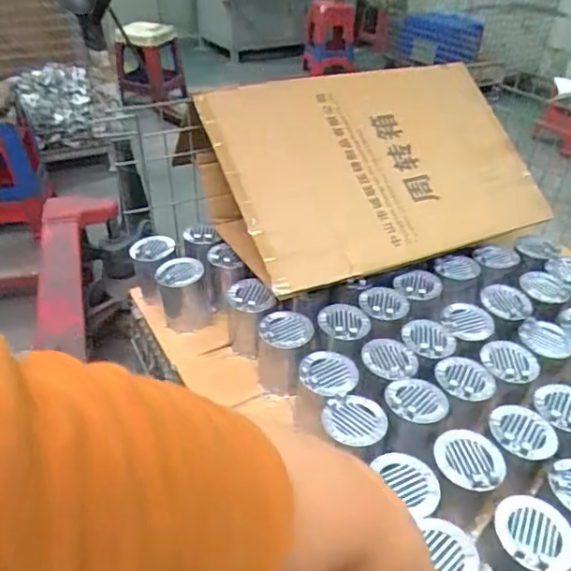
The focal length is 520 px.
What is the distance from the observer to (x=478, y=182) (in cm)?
108.3

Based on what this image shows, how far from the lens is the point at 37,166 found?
6.736 ft

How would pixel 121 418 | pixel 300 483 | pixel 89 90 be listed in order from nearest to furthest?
pixel 121 418
pixel 300 483
pixel 89 90

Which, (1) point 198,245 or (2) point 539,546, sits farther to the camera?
(1) point 198,245

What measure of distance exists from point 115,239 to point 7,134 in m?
0.81

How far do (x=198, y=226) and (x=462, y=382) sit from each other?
63.7 centimetres

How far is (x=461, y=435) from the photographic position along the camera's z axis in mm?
690

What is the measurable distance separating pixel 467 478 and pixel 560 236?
83.9cm

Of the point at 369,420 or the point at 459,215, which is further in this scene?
the point at 459,215

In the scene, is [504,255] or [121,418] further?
[504,255]

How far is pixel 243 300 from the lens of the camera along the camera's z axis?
35.23 inches

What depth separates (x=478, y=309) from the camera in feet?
2.93

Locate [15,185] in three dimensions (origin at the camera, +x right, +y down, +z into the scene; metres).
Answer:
(-1.084, -0.400, 2.101)

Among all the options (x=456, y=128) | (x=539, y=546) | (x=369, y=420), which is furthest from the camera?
(x=456, y=128)

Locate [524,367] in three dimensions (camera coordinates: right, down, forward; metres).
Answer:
(0.363, 0.124, 0.795)

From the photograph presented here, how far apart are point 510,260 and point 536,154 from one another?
0.43m

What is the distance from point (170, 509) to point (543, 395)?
0.71m

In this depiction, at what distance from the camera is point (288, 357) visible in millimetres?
831

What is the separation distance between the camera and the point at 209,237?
1.05m

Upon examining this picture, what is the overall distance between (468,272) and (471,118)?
35.4 cm

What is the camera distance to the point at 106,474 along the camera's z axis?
0.17 meters

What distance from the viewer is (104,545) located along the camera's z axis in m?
0.17

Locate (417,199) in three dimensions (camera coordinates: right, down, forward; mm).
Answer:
(254, -165, 1009)
